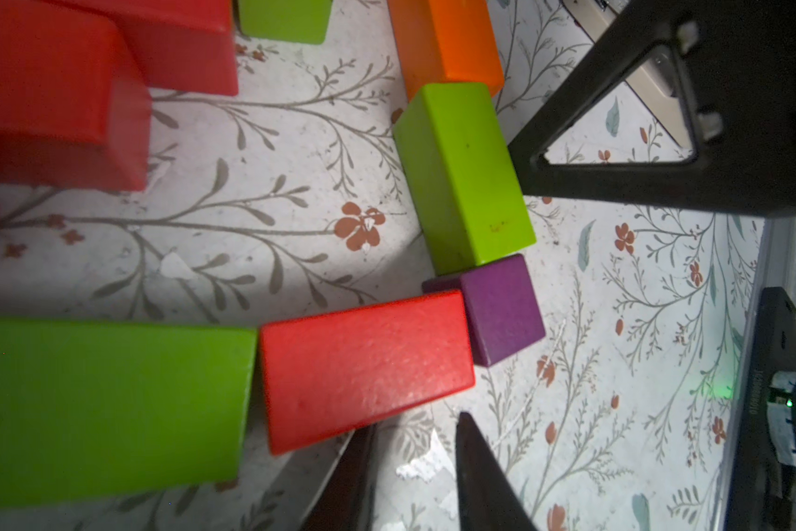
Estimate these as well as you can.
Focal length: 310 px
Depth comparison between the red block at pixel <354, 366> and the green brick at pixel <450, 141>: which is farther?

the green brick

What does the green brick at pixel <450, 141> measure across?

39 mm

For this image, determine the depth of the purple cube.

104 mm

